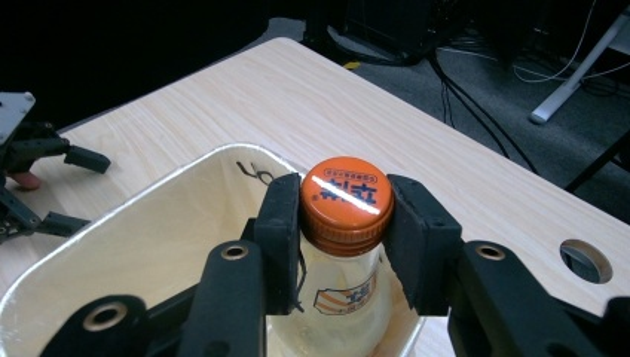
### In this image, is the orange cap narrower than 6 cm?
yes

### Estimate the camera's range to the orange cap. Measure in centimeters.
9.1 cm

